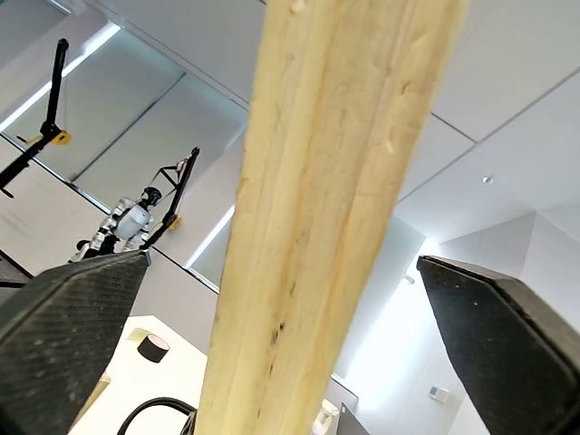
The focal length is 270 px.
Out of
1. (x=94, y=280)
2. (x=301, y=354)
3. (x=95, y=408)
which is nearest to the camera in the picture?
(x=94, y=280)

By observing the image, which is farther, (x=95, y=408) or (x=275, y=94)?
(x=95, y=408)

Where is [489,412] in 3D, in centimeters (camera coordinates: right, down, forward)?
(4.8, 4.2, 6.5)

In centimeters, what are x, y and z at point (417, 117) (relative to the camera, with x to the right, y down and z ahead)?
(3.6, -3.4, 7.8)

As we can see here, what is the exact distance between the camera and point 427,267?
93mm

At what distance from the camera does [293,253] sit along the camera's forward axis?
0.082 m

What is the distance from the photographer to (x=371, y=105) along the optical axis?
76 mm

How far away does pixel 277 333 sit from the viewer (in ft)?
0.286

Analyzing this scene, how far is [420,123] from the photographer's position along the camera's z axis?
0.078 metres

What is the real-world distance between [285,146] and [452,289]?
6.4cm

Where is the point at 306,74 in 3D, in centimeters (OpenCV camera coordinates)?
(0.5, -4.5, 7.6)

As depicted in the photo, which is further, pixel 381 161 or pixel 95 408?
pixel 95 408

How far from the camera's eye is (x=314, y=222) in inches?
3.10

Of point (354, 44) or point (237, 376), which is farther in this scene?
point (237, 376)

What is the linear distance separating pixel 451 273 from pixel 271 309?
55 mm

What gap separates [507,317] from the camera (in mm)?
61

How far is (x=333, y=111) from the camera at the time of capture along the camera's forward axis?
78 mm

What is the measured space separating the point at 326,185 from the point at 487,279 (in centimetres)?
4.6

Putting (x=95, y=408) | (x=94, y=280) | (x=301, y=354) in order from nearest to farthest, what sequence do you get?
(x=94, y=280) → (x=301, y=354) → (x=95, y=408)

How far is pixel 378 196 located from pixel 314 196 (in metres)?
0.024

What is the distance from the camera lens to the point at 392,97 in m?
0.076

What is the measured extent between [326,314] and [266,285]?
0.022m
